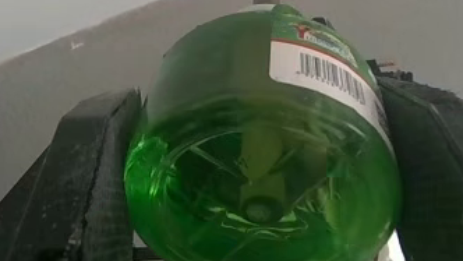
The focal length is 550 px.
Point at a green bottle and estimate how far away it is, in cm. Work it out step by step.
Location: (262, 187)
Opposite edges: (125, 184), (384, 123)
Size in pixels = √((384 − 125)² + (184 − 123)²) = 266 px
True size ≈ 3.9 cm
Distance = focal length × true size / size in pixels = 550 × 3.9 / 266 = 8.1 cm
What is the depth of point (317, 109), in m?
0.075
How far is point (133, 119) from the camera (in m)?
0.090
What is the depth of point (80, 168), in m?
0.071
